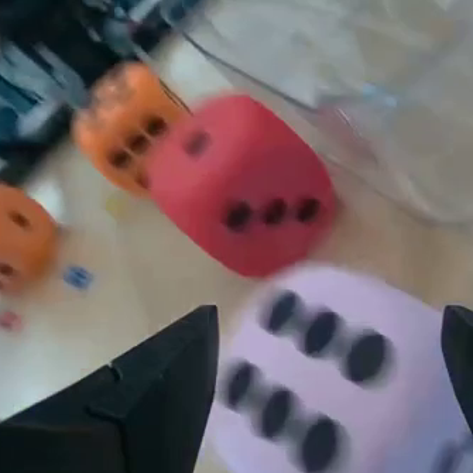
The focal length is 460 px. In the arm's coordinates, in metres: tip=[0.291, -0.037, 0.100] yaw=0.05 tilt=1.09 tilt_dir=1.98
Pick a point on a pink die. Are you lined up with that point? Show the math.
Pink die: pixel (331, 377)
Going straight down, the gripper lands at: (394, 369)
Gap right in the picture ≈ -0.020 m
Gap up in the picture ≈ 0.001 m
Picture right, in the arm's axes = (cos(yaw), sin(yaw)) = (cos(0.05), sin(0.05)) = (0.999, 0.050)
Picture up, in the arm's axes = (-sin(yaw), cos(yaw)) = (-0.050, 0.999)
Move = gap right × picture right + gap up × picture up = -0.020 × (0.999, 0.050) + 0.001 × (-0.050, 0.999) = (-0.020, 0.000) m
New position = tip + move = (0.291, -0.037) + (-0.020, 0.000) = (0.271, -0.037) m
Distance to move = √((-0.020)² + 0.000²) = 0.02000 m
Lined up (within 0.02 m)? 0.02000 ≥ 0.02, so no
